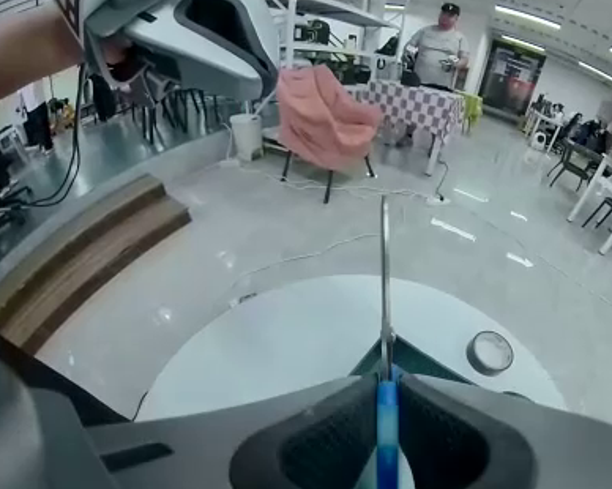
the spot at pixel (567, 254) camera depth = 1712 millimetres
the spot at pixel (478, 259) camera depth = 1836 millimetres
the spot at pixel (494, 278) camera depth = 1645 millimetres
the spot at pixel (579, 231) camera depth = 2001 millimetres
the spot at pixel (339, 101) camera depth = 2706 millimetres
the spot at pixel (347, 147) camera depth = 2390 millimetres
